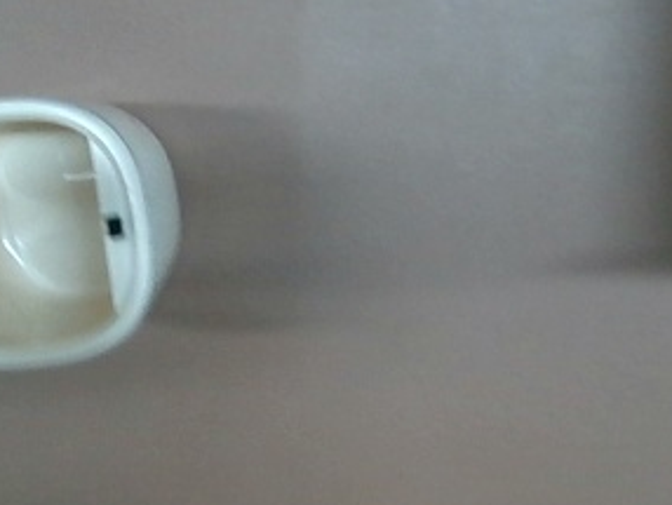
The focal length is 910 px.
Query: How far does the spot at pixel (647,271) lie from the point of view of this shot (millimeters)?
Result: About 590 mm.
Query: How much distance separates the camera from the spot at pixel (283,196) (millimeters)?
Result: About 580 mm.
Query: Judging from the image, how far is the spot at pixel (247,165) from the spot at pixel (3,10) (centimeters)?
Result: About 17.3 cm.
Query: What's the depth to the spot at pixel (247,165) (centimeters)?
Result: About 57.6 cm.
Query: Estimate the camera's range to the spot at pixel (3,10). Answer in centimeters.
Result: About 55.7 cm.
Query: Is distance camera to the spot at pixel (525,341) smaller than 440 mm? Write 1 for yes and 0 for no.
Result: 0
